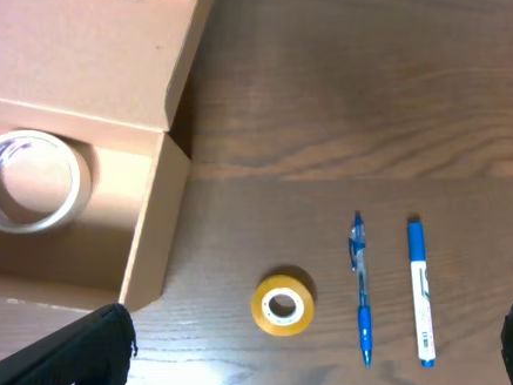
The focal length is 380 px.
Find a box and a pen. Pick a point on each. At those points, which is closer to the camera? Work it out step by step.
Box: at (68, 55), depth: about 28.3 cm
Pen: at (416, 236), depth: about 37.7 cm
Comparison: 28.3 < 37.7
Closer: box
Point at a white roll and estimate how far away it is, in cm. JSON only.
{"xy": [14, 142], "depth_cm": 33.5}
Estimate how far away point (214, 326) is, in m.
0.356
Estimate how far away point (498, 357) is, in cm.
38.5
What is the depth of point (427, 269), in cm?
38.7
